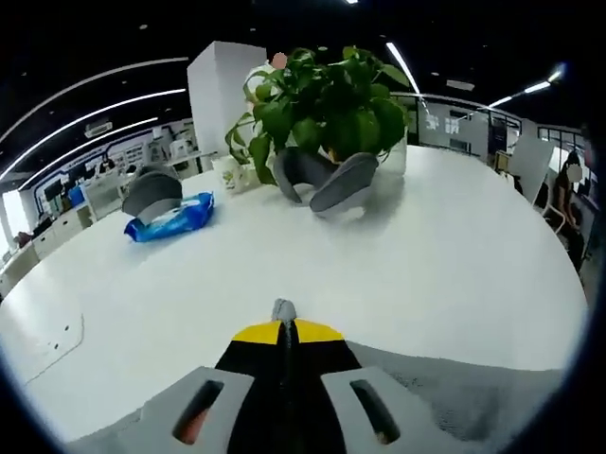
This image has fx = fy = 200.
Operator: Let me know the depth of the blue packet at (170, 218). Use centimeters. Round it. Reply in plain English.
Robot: In this image, the depth of the blue packet at (170, 218) is roughly 27 cm.
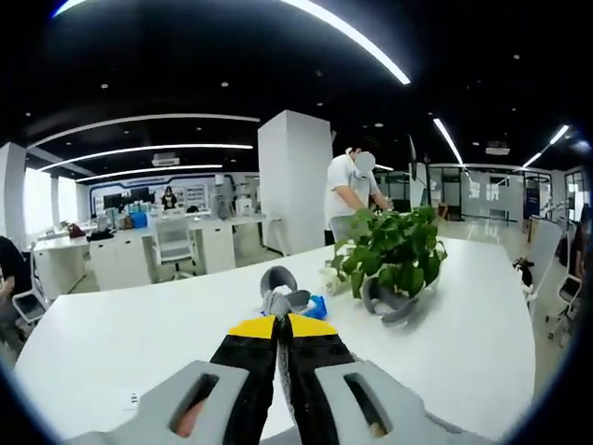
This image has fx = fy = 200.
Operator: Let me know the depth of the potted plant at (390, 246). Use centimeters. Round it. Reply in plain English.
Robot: In this image, the depth of the potted plant at (390, 246) is roughly 48 cm.
